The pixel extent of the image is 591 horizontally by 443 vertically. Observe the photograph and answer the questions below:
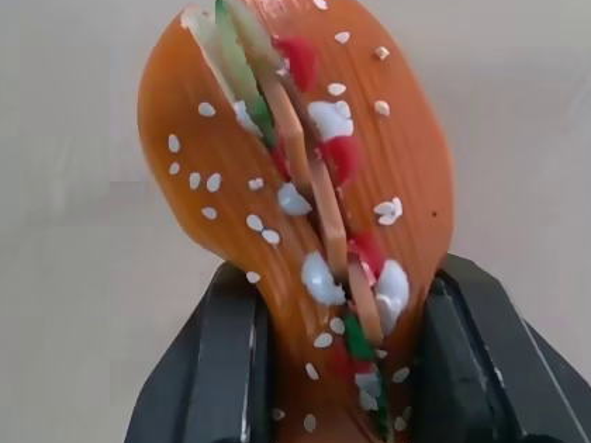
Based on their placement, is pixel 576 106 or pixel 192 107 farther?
pixel 576 106

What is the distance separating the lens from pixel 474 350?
65mm

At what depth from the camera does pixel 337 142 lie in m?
0.069

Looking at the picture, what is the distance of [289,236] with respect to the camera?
0.069 m

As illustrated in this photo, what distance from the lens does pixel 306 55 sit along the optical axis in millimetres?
70

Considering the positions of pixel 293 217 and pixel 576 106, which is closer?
pixel 293 217

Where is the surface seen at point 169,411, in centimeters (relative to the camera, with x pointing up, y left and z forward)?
(-2.1, 1.4, 6.1)

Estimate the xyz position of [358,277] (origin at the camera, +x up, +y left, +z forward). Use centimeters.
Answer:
(-0.7, -0.8, 6.7)

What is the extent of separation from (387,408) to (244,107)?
43 mm

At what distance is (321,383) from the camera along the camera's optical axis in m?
0.071

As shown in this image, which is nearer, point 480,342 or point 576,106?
point 480,342

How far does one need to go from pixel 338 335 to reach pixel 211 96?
3.4 cm

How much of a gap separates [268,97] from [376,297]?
0.028m

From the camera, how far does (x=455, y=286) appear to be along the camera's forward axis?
0.240 feet

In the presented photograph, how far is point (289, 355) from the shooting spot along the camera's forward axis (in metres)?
0.071

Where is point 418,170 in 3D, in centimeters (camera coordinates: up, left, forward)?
(0.7, -1.6, 7.2)

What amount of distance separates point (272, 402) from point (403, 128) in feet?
0.131

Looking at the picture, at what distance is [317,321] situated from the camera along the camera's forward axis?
6.9 cm

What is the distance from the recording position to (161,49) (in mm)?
74

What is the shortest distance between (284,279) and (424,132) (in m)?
0.027
